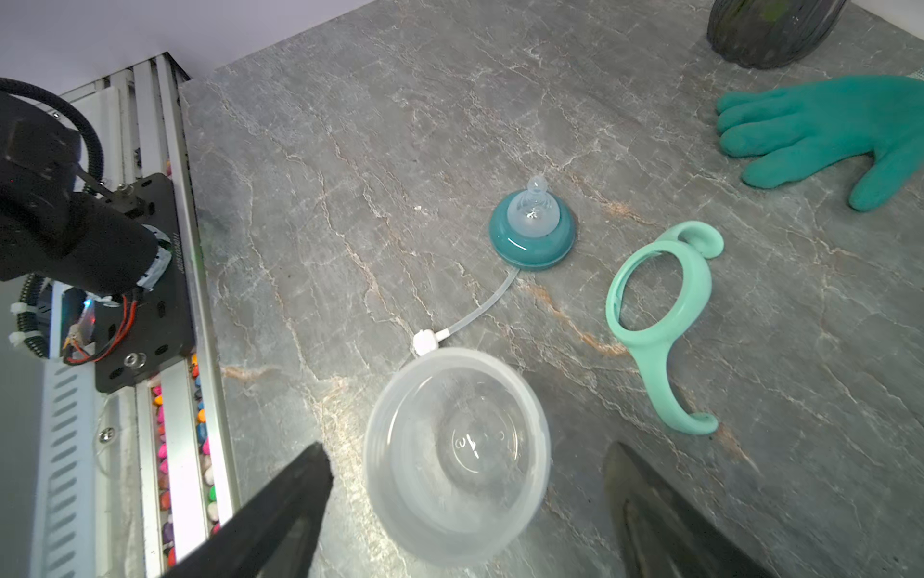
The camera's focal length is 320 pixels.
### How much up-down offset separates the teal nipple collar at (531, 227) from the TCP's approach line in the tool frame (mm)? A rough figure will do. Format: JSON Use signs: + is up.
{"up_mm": 13}

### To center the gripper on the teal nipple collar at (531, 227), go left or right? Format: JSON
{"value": "right"}

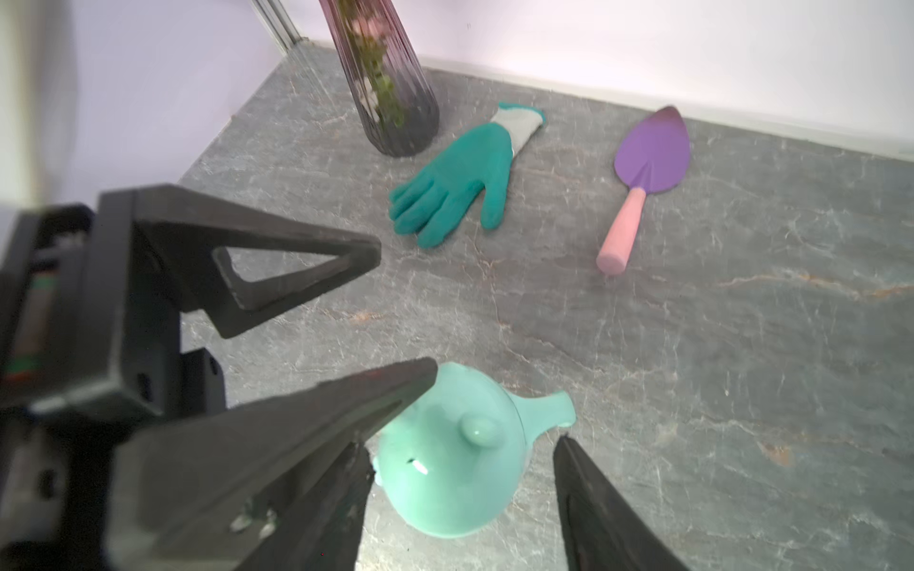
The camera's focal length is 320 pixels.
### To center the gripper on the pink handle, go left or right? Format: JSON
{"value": "right"}

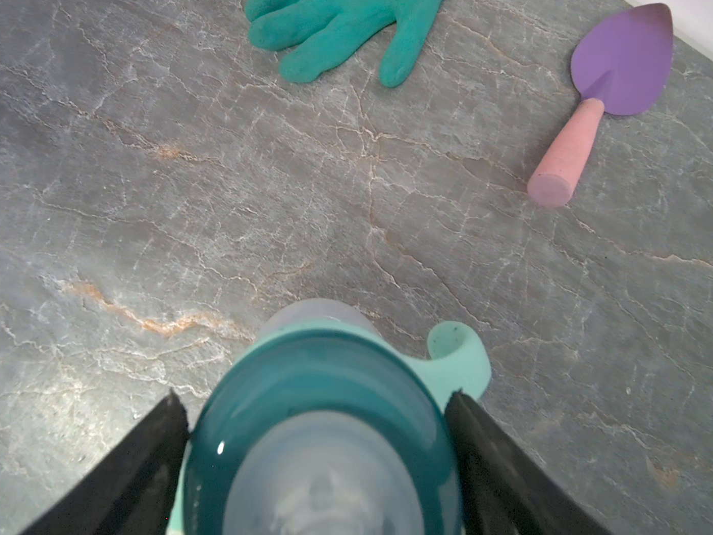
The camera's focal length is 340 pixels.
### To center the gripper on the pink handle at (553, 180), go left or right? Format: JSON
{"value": "right"}

